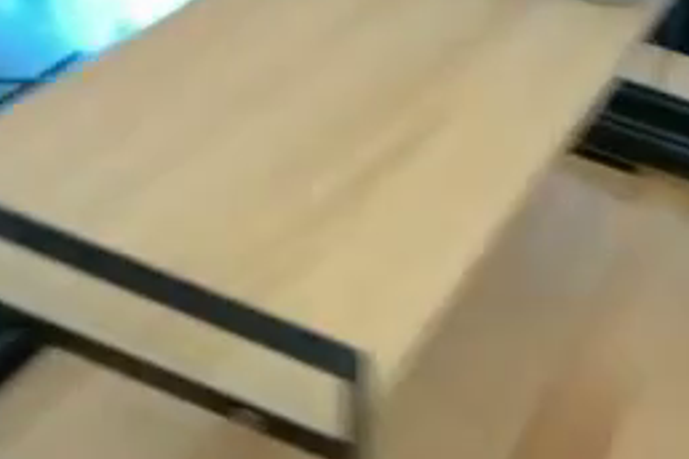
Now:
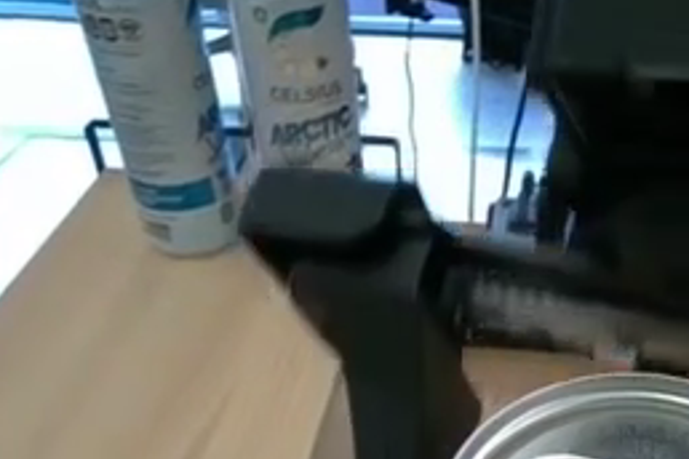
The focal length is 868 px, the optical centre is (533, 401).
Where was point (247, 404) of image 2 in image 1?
[484, 108]
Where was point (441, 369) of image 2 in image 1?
moved
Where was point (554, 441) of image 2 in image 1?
moved
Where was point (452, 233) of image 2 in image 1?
moved
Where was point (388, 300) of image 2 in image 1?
moved
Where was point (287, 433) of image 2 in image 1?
[520, 144]
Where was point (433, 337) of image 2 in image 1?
moved
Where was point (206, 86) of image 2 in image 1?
out of view
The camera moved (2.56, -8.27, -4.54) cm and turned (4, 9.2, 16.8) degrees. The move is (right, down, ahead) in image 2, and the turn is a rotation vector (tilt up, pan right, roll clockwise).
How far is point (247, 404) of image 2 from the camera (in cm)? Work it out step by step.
In image 1: (484, 108)
Lens distortion: small
With the camera's turn undone = (484, 108) rotated by (-4, -9.2, -16.8) degrees = (270, 213)
Parallax in y = 213 − 404 = -191 px
Pixels from centre = 213 − 401 = -188 px
Depth = (focal length × move down − pixels from centre × move ahead) / parallax = (868 × (-8.27) − (-188) × (-4.54)) / (-191) = (-7178.36 − 853.52) / (-191) = -8031.88 / (-191) = 42.1 cm
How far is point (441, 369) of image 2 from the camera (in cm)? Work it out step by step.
In image 1: it moved, so can't triangulate
Depth ≈ 17.8 cm
